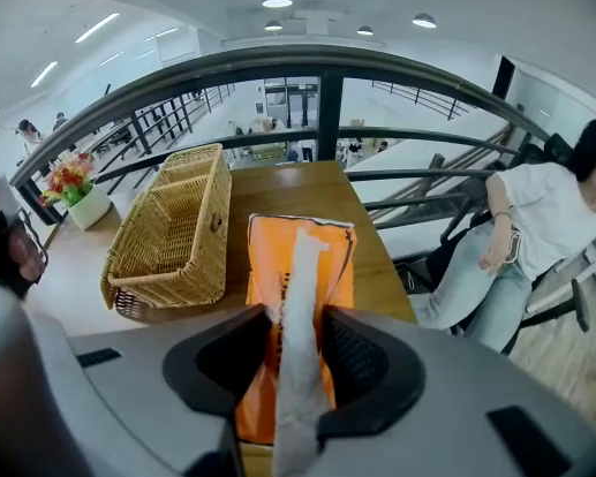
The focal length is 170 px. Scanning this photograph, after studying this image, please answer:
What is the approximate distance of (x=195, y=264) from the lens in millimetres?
167

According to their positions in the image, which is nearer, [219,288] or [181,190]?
[219,288]

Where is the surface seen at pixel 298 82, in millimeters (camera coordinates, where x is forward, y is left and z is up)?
(5650, 8, 6534)

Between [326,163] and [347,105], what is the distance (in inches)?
341.40

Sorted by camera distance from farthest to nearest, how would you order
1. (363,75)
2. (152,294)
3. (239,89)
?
(239,89), (363,75), (152,294)

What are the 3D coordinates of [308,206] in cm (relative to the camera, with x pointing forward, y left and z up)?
(33.9, -2.1, 6.3)

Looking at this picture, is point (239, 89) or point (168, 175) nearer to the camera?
point (168, 175)

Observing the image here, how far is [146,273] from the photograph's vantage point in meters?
0.224

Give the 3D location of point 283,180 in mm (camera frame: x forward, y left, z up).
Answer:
(392, 36, 137)

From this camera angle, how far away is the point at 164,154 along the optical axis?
43.3 cm

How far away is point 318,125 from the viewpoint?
43.9 cm

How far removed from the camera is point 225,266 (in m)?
0.253

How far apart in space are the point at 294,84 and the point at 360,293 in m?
8.527

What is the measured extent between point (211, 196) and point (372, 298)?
0.912 feet

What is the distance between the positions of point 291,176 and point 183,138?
9.958 feet

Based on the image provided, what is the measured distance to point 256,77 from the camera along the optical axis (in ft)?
1.019

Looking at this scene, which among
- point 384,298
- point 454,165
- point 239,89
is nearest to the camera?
point 384,298

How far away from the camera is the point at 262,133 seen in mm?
460

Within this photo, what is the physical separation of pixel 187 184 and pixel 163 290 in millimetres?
180

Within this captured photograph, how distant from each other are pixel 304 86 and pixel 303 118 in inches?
56.29

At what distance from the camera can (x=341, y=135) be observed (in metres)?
0.472

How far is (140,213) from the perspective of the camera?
0.216 meters

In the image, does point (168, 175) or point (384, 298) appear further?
point (168, 175)
